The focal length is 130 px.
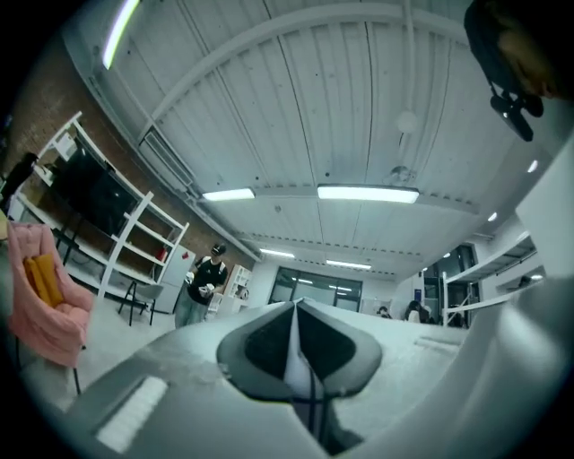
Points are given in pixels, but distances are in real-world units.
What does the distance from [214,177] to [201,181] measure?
51.9 cm

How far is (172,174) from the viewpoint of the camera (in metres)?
2.02

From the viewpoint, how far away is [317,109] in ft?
3.44

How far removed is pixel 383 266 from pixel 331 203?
3192 mm

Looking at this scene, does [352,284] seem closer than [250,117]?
No

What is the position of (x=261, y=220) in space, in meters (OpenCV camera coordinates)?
(-0.766, -0.369, 3.346)

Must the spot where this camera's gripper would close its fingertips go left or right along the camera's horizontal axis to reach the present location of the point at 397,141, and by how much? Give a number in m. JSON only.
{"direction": "right", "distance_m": 1.096}

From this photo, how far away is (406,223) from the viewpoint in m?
1.96

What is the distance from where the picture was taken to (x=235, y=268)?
4.70 meters

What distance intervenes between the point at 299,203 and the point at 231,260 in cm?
352.2

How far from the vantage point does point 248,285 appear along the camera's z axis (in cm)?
526.5

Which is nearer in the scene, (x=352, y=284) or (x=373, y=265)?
(x=373, y=265)

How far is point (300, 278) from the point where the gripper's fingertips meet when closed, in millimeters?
5234

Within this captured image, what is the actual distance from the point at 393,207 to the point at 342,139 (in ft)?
4.31

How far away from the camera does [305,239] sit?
11.811 feet

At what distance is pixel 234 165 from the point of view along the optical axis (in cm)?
196.2

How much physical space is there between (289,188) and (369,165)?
3.888 ft

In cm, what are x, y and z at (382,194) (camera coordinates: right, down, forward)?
(98.3, -44.4, 128.2)

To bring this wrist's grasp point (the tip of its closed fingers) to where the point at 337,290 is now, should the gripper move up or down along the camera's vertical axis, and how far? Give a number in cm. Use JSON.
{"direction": "down", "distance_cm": 195.0}

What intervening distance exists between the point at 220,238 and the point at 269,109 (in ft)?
12.75

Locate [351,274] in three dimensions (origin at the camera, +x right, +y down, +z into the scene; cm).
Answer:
(219.0, 148.5, 468.5)

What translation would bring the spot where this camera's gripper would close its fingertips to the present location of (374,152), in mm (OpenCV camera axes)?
(914, -972, 1133)

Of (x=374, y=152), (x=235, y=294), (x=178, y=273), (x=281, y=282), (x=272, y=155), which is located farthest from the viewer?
(x=281, y=282)

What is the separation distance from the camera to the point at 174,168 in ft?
6.45

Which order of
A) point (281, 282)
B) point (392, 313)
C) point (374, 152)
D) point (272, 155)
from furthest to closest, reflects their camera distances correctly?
point (281, 282)
point (392, 313)
point (272, 155)
point (374, 152)

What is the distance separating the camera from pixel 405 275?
3496mm

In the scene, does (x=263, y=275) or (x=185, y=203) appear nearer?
(x=185, y=203)
